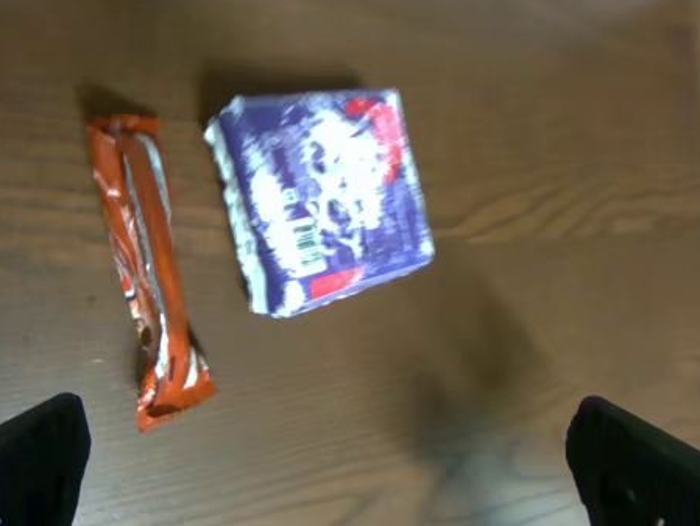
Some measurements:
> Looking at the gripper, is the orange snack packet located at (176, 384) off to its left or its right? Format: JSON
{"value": "left"}
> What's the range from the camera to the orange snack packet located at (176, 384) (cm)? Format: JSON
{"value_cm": 27.2}
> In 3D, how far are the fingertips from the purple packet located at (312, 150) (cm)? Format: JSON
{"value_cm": 22.2}
